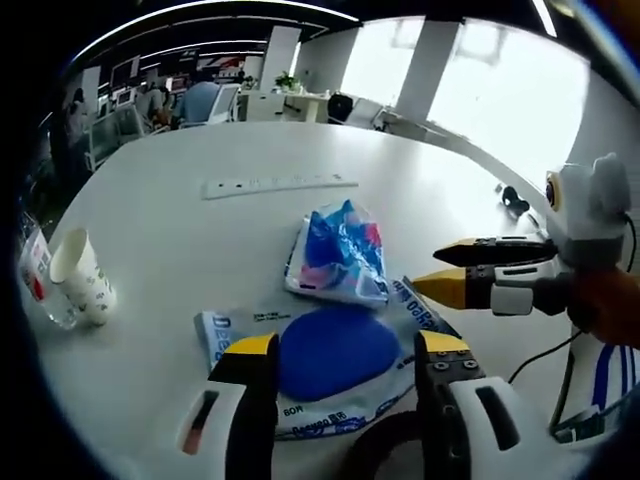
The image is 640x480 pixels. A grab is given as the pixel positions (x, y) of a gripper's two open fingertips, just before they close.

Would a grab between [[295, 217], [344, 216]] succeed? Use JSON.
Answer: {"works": false, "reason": "finger_hits_object"}

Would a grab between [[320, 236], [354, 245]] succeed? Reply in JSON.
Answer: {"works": true}

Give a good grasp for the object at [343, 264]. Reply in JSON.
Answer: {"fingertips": [[319, 235], [357, 243]]}

